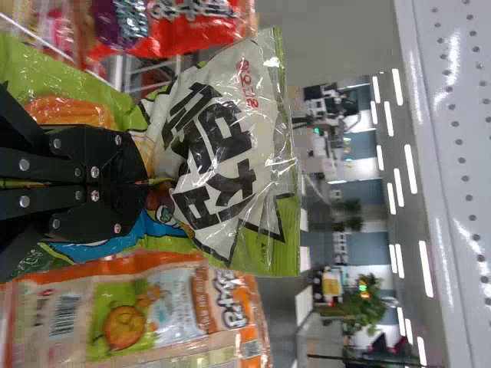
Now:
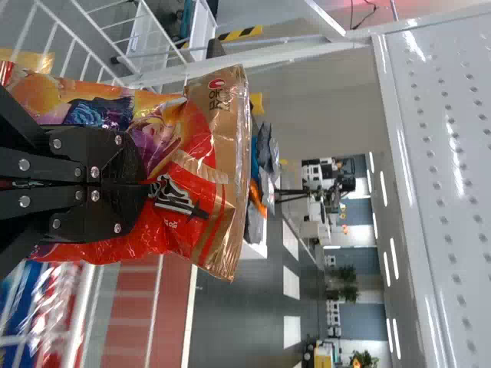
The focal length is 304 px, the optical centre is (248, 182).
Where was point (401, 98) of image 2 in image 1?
out of view
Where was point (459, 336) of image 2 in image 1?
[451, 154]
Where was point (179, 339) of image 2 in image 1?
hidden
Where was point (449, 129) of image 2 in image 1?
out of view
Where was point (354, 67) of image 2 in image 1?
out of view
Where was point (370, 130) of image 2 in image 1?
[374, 49]
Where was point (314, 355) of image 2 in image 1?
[322, 279]
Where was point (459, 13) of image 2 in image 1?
out of view
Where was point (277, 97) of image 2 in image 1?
[275, 18]
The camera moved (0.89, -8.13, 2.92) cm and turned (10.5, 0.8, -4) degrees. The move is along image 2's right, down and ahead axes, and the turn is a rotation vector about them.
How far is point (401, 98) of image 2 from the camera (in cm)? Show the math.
Same point in image 1: out of view, so can't triangulate
Estimated depth ≈ 31.3 cm
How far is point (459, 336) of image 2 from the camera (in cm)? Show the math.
Same point in image 1: (451, 154)
Lens distortion: small
Without the rotation = (451, 154) rotated by (-10.5, -0.8, 4) degrees = (445, 224)
Parallax in y = 224 − 336 = -112 px
Pixels from centre = 224 − 182 = 42 px
Depth = (focal length × move down − pixels from centre × move ahead) ÷ parallax = (304 × (-8.13) − 42 × 2.92) ÷ (-112) = (-2471.52 − 122.64) ÷ (-112) = -2594.16 ÷ (-112) = 23.2 cm
